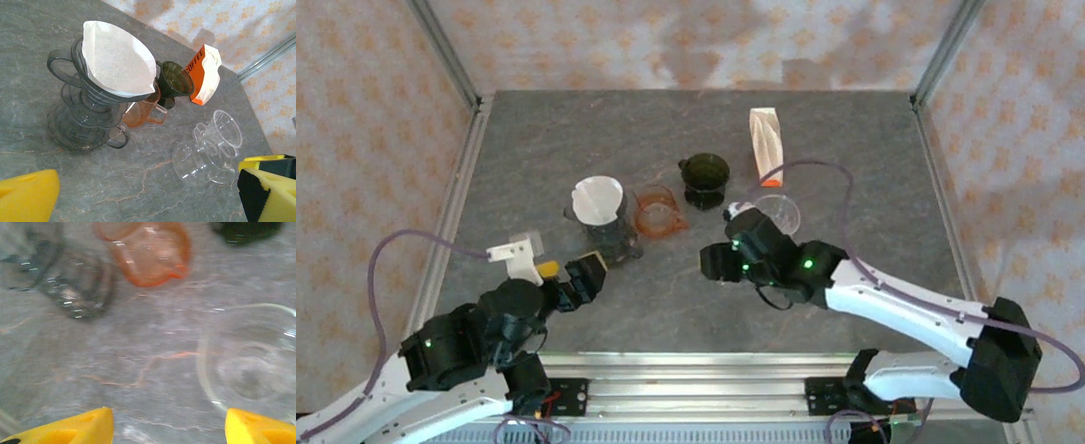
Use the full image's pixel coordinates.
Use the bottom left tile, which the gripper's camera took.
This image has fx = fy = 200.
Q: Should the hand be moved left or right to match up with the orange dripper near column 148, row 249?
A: Left.
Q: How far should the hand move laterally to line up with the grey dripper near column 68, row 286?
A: Left: 11.5 centimeters.
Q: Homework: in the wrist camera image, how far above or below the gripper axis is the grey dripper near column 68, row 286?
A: Up: 2.8 centimeters.
